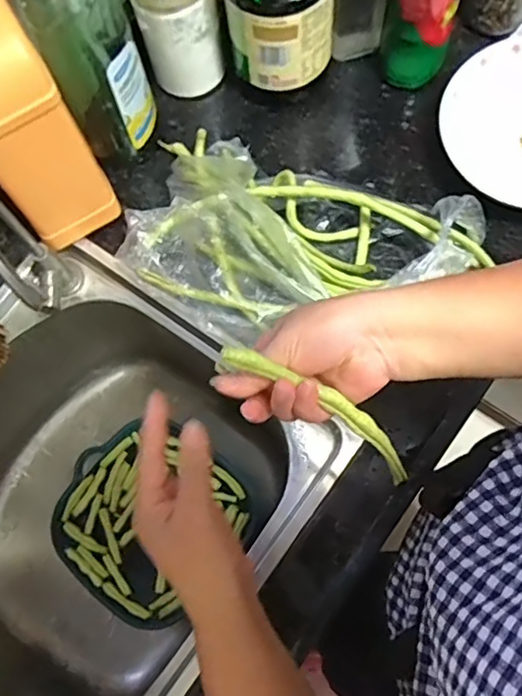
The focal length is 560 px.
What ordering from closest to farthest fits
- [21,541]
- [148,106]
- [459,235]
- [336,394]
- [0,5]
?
[336,394]
[0,5]
[459,235]
[148,106]
[21,541]

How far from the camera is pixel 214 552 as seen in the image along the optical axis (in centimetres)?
33.1

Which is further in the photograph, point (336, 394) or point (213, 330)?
point (213, 330)

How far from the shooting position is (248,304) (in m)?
0.551

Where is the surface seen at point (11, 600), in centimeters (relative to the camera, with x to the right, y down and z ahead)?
(-31.2, 31.7, 65.9)

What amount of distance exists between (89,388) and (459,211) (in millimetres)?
520

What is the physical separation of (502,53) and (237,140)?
0.290 m

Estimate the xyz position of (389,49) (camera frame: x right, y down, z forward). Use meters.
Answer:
(0.137, -0.311, 0.648)

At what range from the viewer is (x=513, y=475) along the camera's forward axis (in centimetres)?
31.8

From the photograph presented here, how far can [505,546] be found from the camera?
276 mm

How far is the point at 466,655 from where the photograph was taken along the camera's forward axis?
228 mm

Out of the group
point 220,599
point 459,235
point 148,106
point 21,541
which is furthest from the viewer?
point 21,541

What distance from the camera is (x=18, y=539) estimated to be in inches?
27.80

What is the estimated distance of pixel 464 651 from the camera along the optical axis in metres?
0.231

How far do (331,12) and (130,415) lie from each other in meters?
0.514

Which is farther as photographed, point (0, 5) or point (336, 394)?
point (0, 5)

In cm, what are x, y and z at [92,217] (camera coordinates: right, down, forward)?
(-17.9, -13.2, 61.7)

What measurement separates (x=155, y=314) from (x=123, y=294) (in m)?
0.042

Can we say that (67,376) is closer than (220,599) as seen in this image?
No

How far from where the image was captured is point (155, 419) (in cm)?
37.9

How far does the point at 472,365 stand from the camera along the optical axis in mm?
344

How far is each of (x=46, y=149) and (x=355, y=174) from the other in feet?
1.010

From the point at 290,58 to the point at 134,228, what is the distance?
0.231 m
